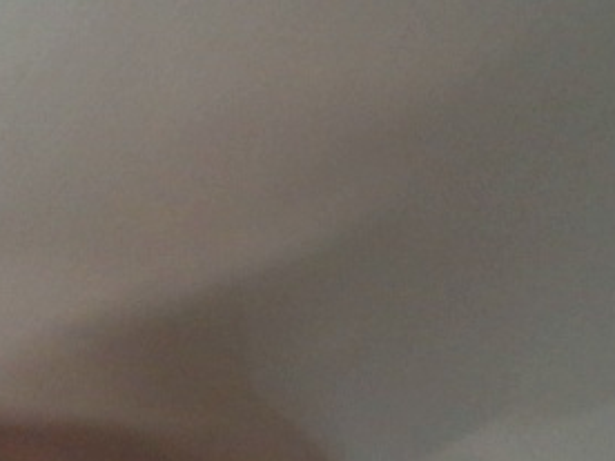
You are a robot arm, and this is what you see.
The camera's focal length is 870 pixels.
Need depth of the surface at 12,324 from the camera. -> roughly 15.1 centimeters
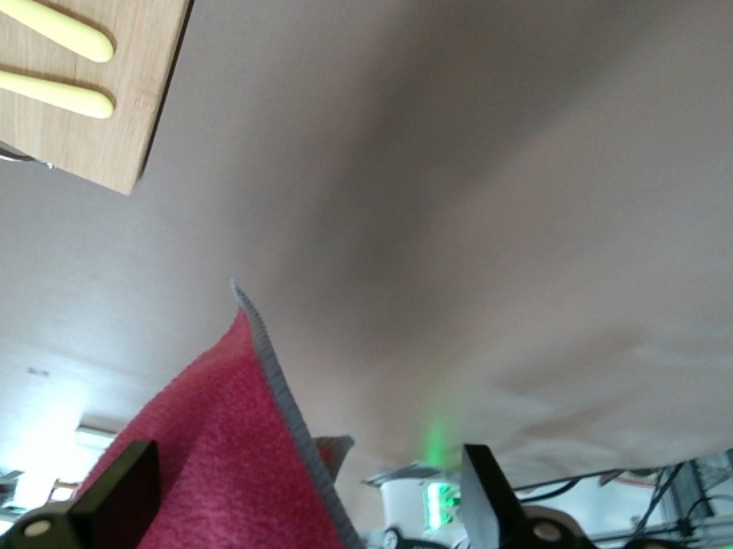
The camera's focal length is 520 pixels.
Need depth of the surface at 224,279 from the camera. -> roughly 53.4 centimeters
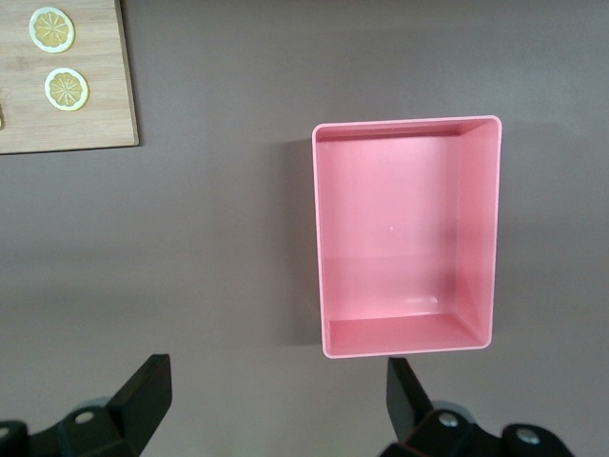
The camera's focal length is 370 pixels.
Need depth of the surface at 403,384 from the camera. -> roughly 12.4 centimeters
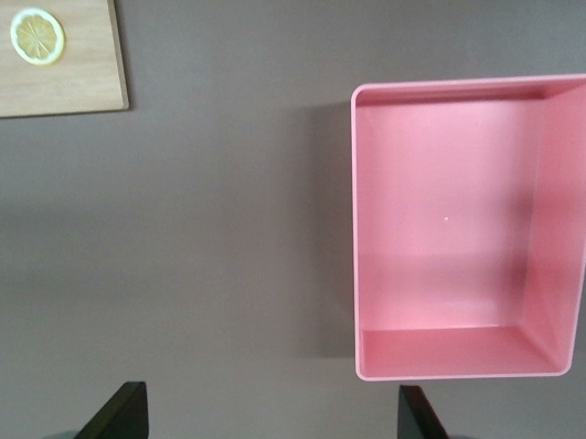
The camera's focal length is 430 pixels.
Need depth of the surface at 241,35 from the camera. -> roughly 49.7 centimeters
